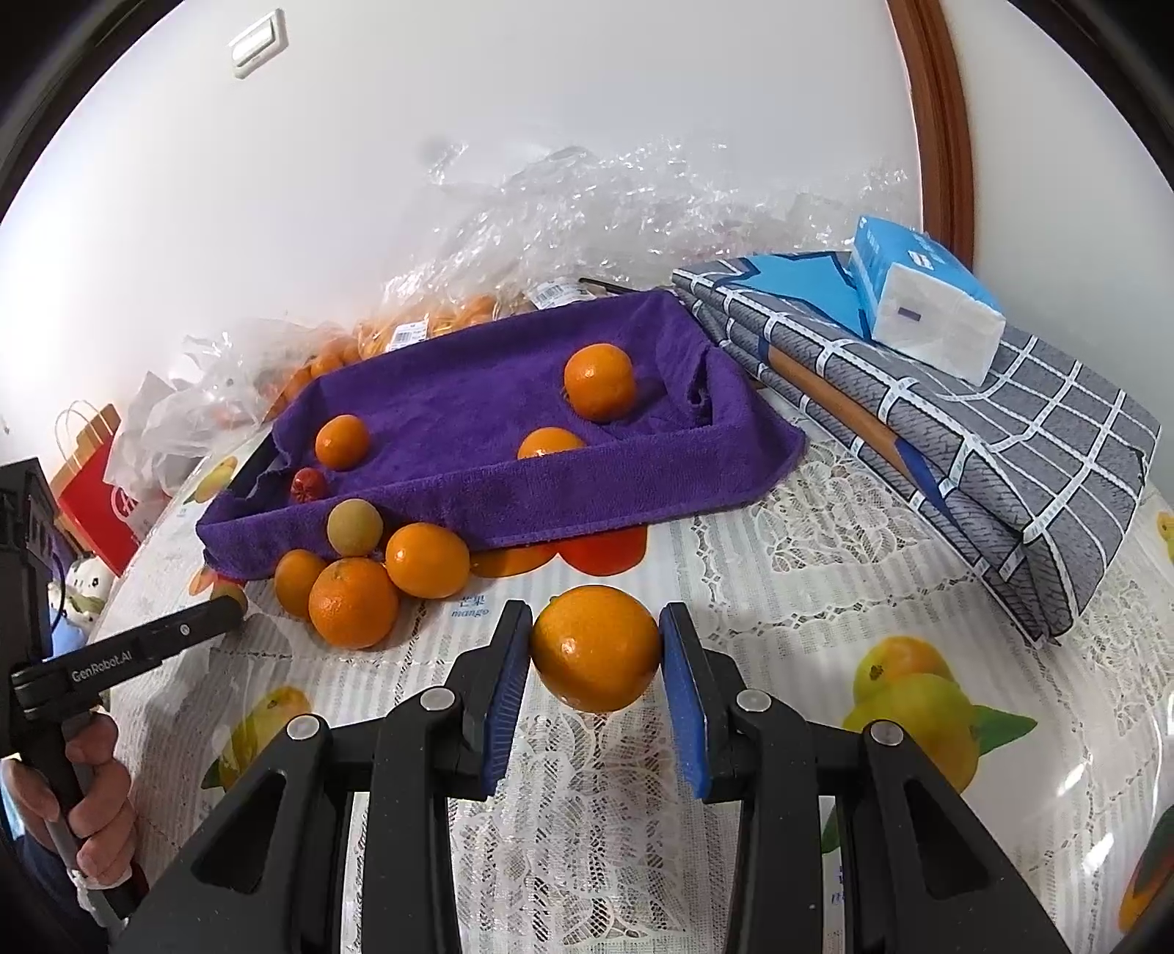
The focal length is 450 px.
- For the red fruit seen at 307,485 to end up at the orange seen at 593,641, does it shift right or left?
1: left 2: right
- 2
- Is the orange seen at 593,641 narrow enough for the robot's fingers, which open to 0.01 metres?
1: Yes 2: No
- 2
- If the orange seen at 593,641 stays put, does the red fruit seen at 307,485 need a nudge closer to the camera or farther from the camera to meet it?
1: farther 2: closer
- 2
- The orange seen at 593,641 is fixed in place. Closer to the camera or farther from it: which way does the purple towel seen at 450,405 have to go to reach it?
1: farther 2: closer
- 2
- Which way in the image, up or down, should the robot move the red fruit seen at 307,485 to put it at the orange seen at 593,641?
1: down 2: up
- 1
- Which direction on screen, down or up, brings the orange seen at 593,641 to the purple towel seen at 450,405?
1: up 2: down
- 1
